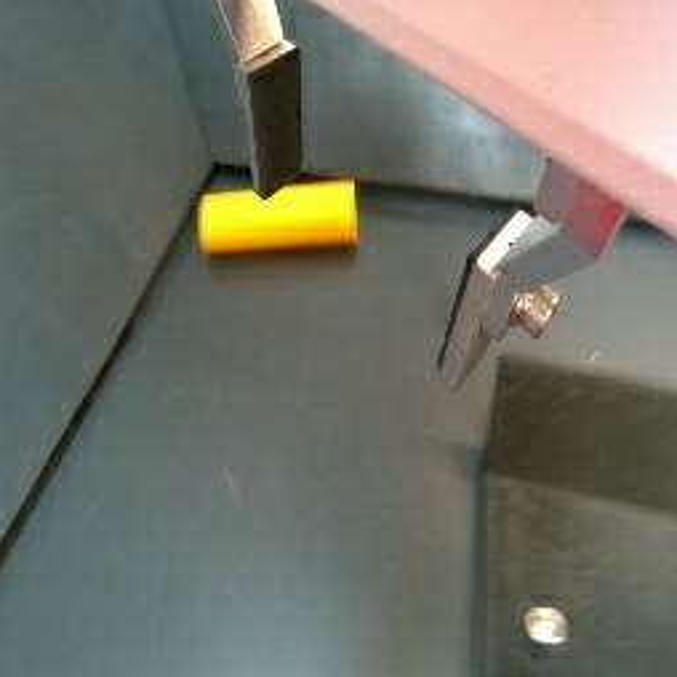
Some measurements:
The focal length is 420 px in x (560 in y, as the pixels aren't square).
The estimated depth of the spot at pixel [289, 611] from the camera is 171 mm.
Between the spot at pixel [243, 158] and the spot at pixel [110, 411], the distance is 165 mm.
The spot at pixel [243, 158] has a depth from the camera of 309 mm.
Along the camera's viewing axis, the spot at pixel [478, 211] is 284 mm out.
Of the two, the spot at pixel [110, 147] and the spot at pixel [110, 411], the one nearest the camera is the spot at pixel [110, 411].
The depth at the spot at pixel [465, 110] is 276 mm.
